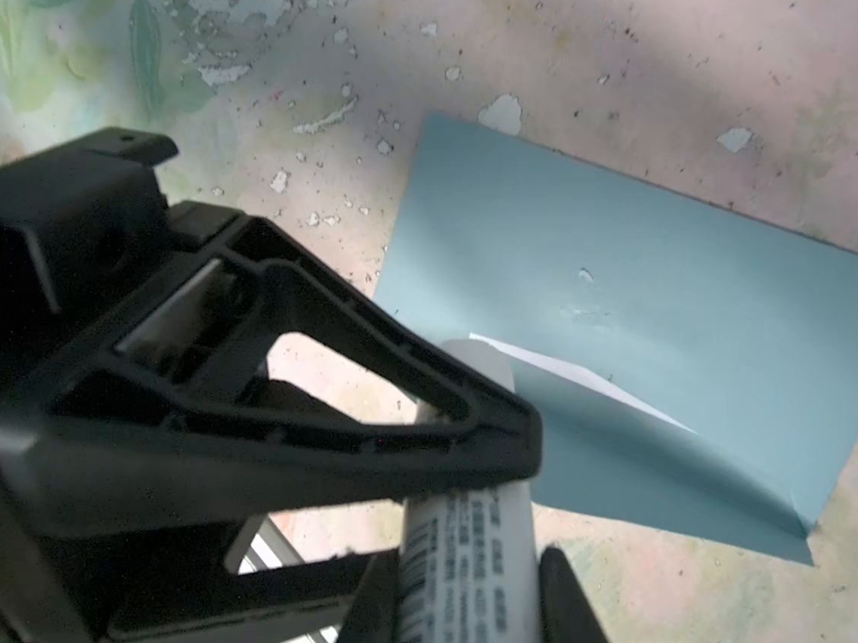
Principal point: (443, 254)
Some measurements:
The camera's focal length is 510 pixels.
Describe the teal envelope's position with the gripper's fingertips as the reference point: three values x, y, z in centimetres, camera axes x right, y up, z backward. 10.5, 2.9, -13.1
